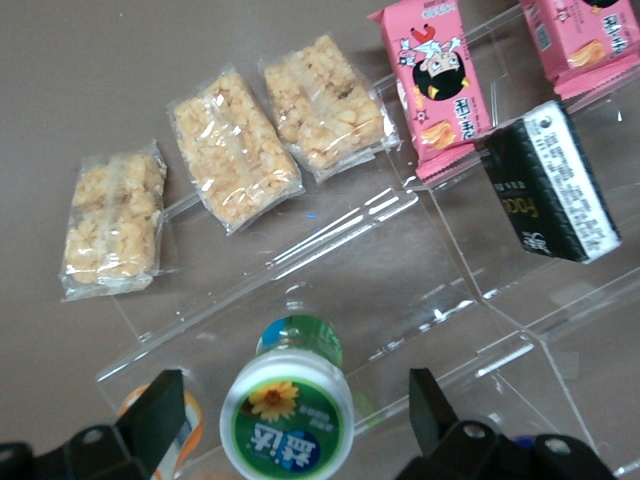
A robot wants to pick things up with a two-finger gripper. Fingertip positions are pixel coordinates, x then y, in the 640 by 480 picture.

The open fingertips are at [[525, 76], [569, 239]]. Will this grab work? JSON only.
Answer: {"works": false, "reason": "finger_hits_object"}

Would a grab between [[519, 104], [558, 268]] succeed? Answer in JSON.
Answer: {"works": true}

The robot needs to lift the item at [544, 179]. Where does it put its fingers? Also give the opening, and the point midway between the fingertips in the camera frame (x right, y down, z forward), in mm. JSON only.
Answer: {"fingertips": [[514, 106], [558, 268]], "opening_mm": 89, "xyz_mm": [112, -28, 202]}

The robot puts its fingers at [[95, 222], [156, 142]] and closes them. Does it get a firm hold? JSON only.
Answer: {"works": false, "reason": "finger_hits_object"}

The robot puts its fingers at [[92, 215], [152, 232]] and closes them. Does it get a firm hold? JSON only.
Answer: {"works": false, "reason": "too_narrow"}

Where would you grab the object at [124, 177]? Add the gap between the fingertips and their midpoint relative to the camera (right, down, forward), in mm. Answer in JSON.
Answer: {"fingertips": [[64, 229], [178, 219]], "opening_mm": 89, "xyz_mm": [-155, -12, 293]}

